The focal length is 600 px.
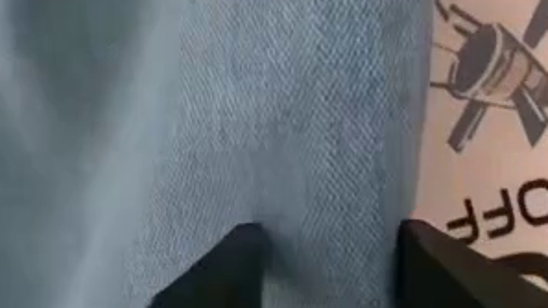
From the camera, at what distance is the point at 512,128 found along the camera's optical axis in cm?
13.4

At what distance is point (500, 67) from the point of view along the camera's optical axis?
13.2cm

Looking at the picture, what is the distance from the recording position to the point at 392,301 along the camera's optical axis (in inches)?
4.10

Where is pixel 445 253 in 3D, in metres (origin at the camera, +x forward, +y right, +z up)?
(0.088, 0.025, -0.015)

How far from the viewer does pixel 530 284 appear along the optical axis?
7.7 cm

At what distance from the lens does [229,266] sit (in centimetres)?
8.4

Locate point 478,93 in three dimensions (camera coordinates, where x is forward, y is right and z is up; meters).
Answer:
(0.133, 0.045, 0.013)

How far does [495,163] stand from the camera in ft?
0.446

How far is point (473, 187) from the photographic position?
0.450ft

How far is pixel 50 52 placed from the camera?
13.6cm

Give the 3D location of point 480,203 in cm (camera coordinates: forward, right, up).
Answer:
(13.8, 4.8, -1.2)

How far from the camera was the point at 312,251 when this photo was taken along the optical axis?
0.344 ft
